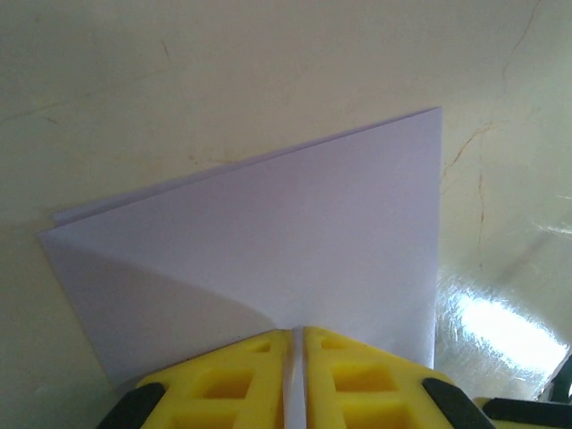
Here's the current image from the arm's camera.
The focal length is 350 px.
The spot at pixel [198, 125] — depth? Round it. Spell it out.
Six centimetres.
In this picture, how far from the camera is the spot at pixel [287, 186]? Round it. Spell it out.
Eight centimetres.
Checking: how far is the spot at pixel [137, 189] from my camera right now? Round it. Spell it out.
Six centimetres.
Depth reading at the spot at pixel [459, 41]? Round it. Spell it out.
Ten centimetres.
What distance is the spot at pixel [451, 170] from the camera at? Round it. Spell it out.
Eleven centimetres.
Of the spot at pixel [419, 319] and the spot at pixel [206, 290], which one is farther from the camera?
The spot at pixel [419, 319].
